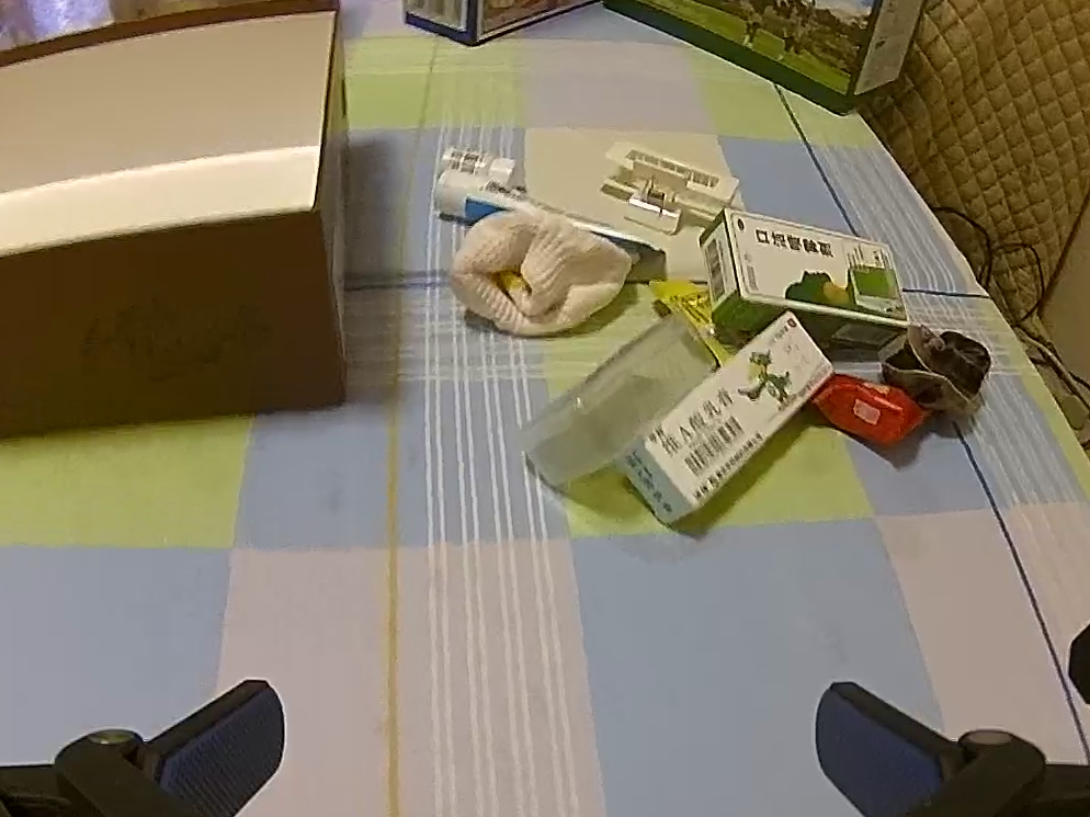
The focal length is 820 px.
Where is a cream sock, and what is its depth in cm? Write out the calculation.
Position in the image: (540, 283)
Endpoints: (511, 334), (564, 215)
Apparent span = sqrt((564 - 511)^2 + (334 - 215)^2) = 130 px
True span ≈ 6.6 cm
Distance from the camera = focal length * true span / apparent span = 820 * 6.6 / 130 = 41.6 cm
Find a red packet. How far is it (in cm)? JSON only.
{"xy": [869, 408], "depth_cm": 37.3}
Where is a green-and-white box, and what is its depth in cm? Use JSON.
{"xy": [804, 277], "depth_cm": 39.3}
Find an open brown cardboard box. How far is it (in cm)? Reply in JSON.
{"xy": [58, 342], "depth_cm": 30.8}
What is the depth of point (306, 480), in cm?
35.0
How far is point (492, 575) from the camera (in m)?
0.330
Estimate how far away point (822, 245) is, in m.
0.406
